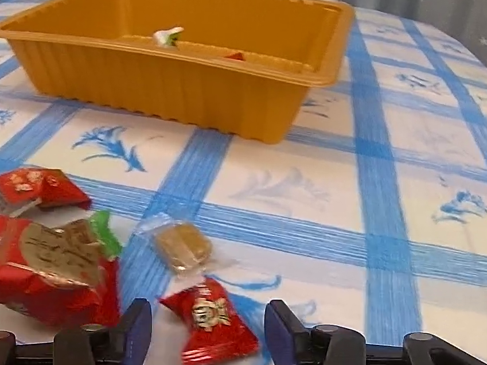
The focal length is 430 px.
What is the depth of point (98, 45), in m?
0.256
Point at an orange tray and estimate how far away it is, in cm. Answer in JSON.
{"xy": [86, 46], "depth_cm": 27.2}
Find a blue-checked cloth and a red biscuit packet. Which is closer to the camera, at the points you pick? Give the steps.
Blue-checked cloth: pixel (414, 201), depth ~ 24.7 cm
Red biscuit packet: pixel (219, 336), depth ~ 15.1 cm
Comparison: 15.1 < 24.7
Closer: red biscuit packet
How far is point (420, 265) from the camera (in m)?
0.203
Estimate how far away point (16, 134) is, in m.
0.284
